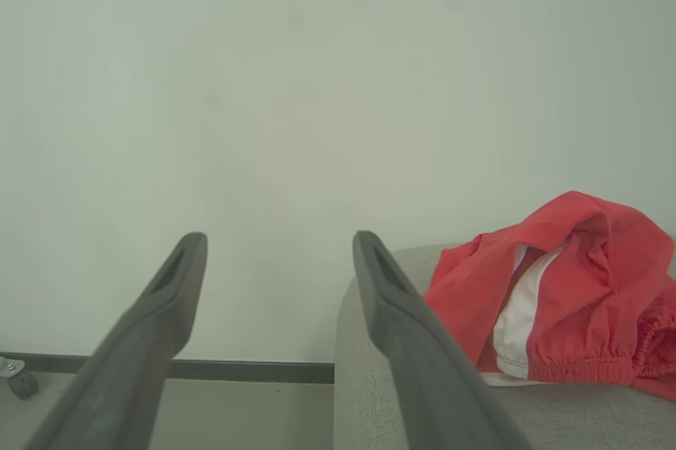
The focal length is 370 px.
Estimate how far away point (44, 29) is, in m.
0.494
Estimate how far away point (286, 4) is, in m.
0.440
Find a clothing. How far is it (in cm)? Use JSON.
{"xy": [557, 300], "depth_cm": 23.0}
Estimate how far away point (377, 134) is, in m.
0.496
